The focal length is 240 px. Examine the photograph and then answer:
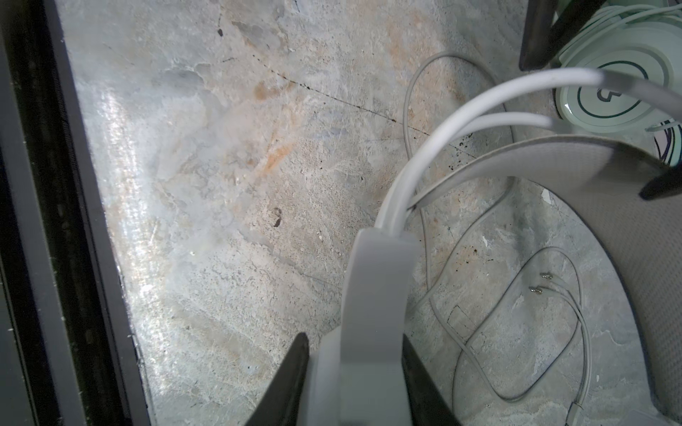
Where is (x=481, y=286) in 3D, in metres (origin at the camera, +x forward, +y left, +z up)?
(0.241, -0.132, -0.072)

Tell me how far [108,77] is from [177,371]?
0.16m

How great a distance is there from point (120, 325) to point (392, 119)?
225 mm

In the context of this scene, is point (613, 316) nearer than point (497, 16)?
No

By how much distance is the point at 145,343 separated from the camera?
0.14 m

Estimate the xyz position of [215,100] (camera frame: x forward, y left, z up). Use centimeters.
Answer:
(15.5, 8.7, 6.6)

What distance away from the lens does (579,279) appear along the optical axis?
0.31 m

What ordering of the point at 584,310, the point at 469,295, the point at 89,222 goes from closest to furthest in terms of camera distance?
the point at 89,222, the point at 469,295, the point at 584,310

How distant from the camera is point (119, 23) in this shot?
137 millimetres

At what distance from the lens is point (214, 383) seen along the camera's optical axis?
5.95 inches

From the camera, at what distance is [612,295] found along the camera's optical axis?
0.34 m

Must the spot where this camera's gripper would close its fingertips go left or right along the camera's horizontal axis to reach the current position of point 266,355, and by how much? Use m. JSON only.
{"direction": "left", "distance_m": 0.056}

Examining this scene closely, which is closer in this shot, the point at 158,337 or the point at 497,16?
the point at 158,337

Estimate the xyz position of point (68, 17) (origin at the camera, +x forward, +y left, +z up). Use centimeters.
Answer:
(12.9, 15.2, 9.7)

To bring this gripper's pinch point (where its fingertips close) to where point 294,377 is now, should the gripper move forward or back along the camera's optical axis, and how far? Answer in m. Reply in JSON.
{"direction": "back", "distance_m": 0.019}

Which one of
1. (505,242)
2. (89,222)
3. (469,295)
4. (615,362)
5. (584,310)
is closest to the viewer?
(89,222)

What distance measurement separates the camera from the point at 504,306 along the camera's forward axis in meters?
0.25

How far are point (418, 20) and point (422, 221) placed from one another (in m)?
0.17

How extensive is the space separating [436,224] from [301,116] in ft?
0.47

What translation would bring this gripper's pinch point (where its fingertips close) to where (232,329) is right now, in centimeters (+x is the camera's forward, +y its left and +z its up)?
(6.1, 7.6, -2.2)

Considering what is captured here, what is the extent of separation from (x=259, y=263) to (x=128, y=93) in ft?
0.39

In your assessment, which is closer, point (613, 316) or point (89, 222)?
point (89, 222)

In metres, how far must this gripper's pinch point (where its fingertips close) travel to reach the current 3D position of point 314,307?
0.09

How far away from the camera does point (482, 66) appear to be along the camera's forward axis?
247 mm

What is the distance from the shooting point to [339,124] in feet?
0.61

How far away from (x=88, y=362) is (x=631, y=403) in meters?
0.63

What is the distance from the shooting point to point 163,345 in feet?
0.47
